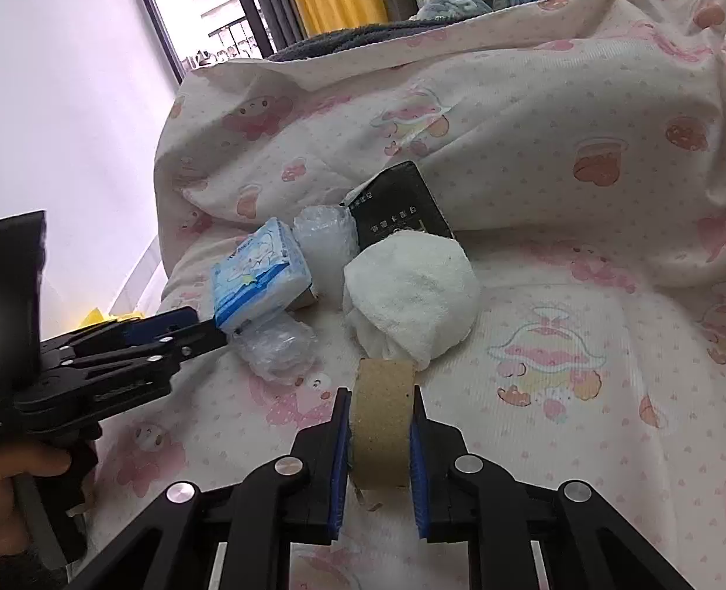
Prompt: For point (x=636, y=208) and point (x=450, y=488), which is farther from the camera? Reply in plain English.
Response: The more distant is point (x=636, y=208).

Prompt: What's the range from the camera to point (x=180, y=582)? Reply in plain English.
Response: Somewhere near 41 mm.

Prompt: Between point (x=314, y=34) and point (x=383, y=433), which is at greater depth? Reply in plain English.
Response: Point (x=314, y=34) is the farther one.

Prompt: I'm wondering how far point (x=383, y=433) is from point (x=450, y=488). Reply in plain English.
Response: It comes to 29 mm.

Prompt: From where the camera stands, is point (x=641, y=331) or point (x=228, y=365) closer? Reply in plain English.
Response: Point (x=641, y=331) is closest.

